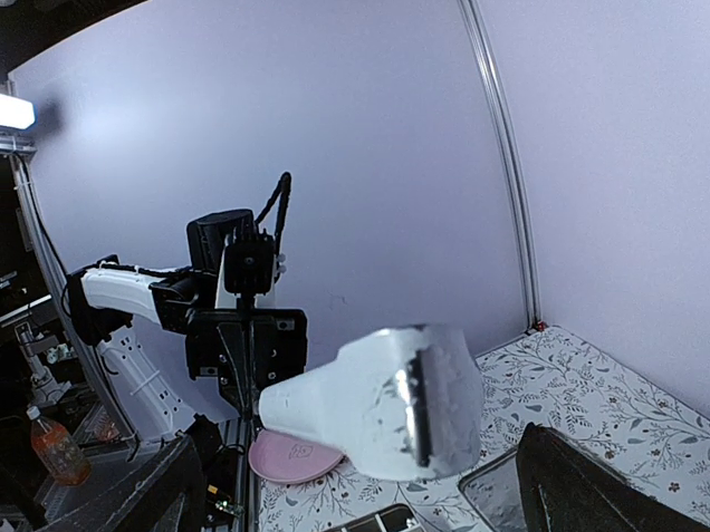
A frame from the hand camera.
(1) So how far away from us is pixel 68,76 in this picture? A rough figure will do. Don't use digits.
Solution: fifty-six centimetres
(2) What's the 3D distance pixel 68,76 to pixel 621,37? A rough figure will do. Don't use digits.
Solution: one hundred centimetres
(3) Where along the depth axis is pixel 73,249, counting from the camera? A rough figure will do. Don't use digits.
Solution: sixty-five centimetres
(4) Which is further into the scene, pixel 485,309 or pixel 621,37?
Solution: pixel 485,309
